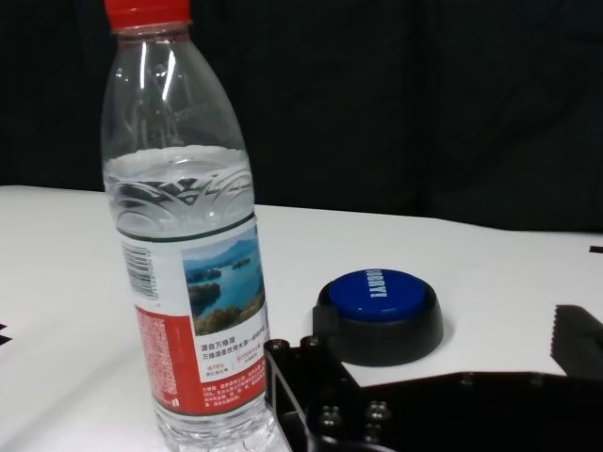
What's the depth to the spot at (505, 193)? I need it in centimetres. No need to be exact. about 55 centimetres
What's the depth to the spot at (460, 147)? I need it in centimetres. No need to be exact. about 56 centimetres
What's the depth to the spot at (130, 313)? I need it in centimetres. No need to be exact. about 45 centimetres
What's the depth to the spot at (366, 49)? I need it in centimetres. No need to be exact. about 56 centimetres
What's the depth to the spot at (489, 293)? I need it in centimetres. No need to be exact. about 44 centimetres
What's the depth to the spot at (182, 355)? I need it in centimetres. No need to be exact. about 25 centimetres
